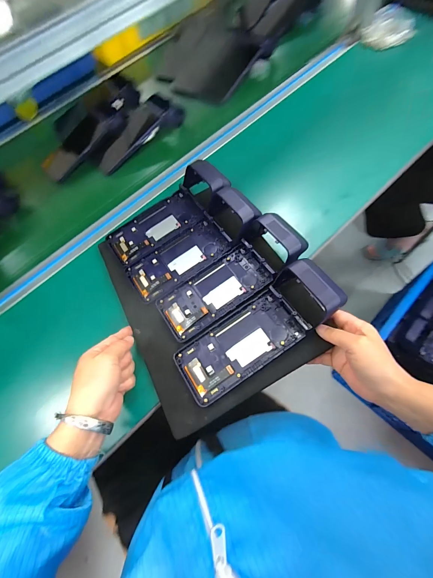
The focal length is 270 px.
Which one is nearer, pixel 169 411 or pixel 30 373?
pixel 169 411

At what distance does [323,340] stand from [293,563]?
222 millimetres

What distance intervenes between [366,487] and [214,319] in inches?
9.20

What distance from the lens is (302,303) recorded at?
0.38 meters

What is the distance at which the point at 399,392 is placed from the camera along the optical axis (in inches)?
11.18

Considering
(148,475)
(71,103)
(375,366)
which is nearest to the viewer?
(375,366)

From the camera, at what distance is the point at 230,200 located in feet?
1.33

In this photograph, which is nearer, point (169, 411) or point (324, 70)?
point (169, 411)

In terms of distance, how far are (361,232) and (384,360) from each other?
1.01 metres

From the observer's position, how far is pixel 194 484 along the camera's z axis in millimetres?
235

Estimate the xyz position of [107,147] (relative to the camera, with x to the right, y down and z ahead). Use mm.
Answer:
(-250, -323, 613)

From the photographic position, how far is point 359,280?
1.23 m

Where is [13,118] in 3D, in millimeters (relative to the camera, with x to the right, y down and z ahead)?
(-523, -439, 690)

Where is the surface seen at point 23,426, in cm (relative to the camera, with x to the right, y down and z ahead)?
(-37.0, 26.4, 51.5)

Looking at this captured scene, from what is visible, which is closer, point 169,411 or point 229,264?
point 169,411

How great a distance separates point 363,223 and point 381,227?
0.07 metres

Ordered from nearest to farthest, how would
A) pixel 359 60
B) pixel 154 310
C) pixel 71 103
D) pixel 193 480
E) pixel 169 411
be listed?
pixel 193 480 → pixel 169 411 → pixel 154 310 → pixel 359 60 → pixel 71 103

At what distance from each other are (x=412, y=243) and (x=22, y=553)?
1.34 metres

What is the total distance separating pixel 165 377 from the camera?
14.02 inches

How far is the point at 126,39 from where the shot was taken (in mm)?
760

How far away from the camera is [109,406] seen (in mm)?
289

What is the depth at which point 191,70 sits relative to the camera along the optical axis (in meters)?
0.86

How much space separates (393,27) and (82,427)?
38.61 inches
